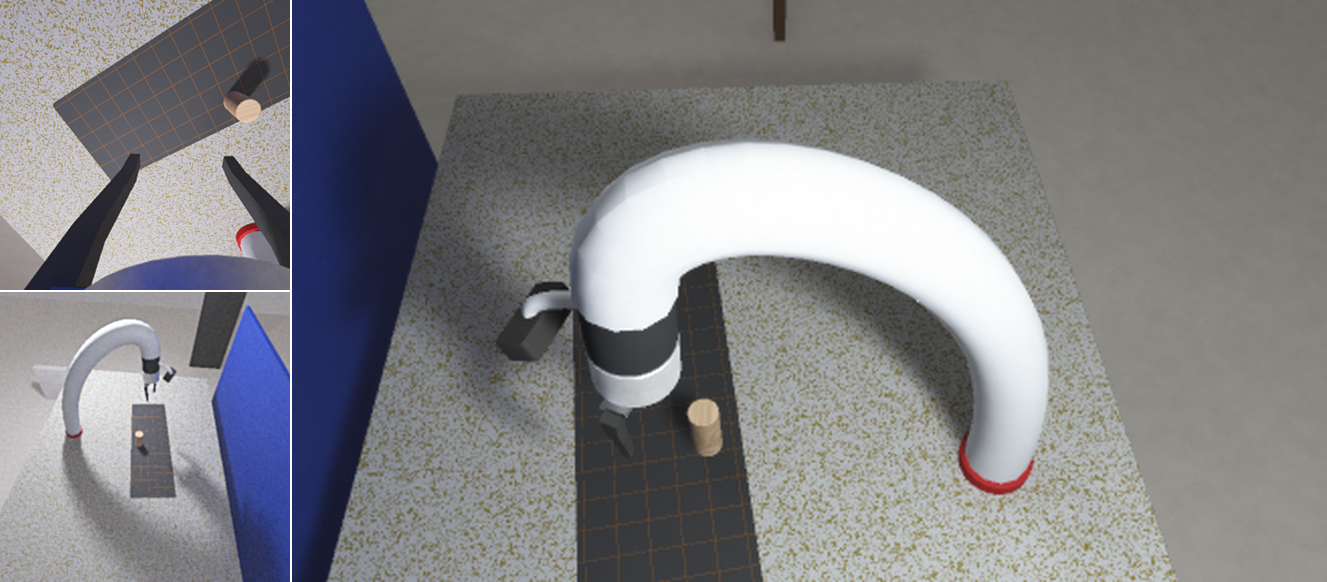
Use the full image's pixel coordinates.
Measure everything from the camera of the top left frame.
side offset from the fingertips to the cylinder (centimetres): right 9.9
